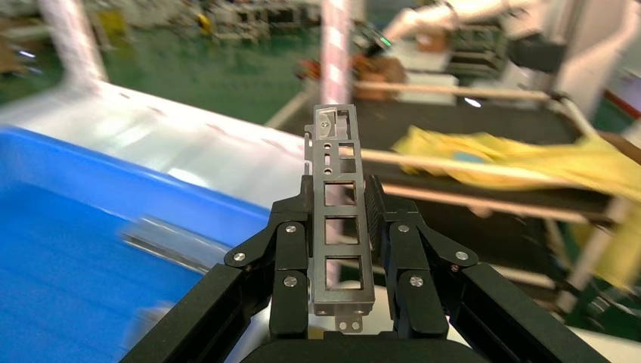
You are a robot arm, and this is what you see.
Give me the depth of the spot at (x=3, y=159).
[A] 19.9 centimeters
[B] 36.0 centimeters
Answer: B
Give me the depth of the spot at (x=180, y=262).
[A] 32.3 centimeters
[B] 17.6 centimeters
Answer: A
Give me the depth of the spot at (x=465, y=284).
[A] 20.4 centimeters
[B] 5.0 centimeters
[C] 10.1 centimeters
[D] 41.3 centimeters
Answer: C
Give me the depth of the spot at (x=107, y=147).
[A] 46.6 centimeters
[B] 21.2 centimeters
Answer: A
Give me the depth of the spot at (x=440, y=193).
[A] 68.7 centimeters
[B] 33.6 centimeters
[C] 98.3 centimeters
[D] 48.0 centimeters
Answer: C
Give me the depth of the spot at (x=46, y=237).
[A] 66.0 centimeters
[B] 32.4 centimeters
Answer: B
